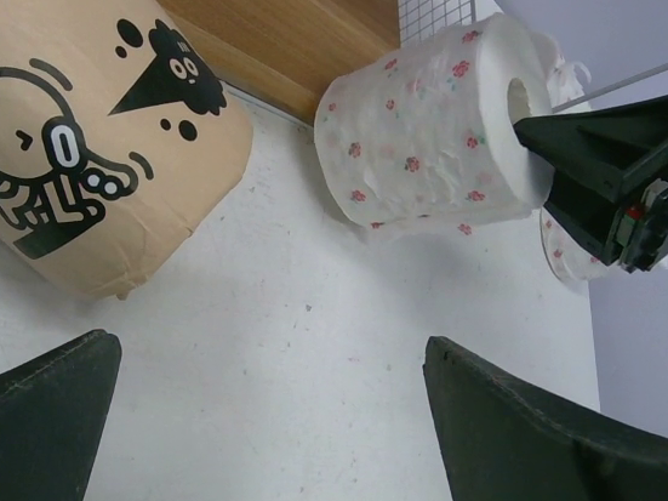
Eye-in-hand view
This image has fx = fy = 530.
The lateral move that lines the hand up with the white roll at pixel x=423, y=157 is 8.2 centimeters to the right.
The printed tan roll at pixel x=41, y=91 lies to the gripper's left.
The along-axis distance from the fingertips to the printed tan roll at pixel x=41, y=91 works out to 6.2 centimeters.
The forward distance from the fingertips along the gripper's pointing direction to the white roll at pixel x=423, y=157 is 16.8 centimeters.
